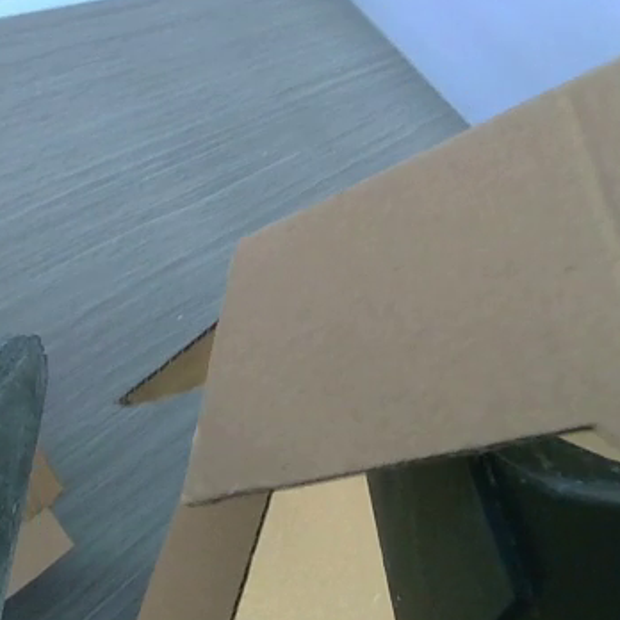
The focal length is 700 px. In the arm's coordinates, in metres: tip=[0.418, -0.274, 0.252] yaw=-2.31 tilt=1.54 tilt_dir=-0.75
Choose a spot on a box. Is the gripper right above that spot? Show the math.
Box: at (376, 335)
Going straight down, the gripper lands at: (29, 582)
Offset right in the image ≈ 0.024 m
Offset up in the image ≈ -0.008 m (measured parallel to the ground, though from here the point appears above the landing spot)
Image right, in the arm's axes = (cos(yaw), sin(yaw)) = (cos(-2.31), sin(-2.31)) = (-0.674, -0.739)
Image up, in the arm's axes = (-sin(yaw), cos(yaw)) = (0.739, -0.674)
Move = offset right * image right + offset up * image up = 0.024 * (-0.674, -0.739) + (-0.008) * (0.739, -0.674) = (-0.022, -0.012) m
New position = tip + move = (0.418, -0.274) + (-0.022, -0.012) = (0.396, -0.286) m
Distance to move = sqrt((-0.022)^2 + (-0.012)^2) = 0.025 m
Lined up (within 0.02 m)? 0.025 >= 0.02, so no
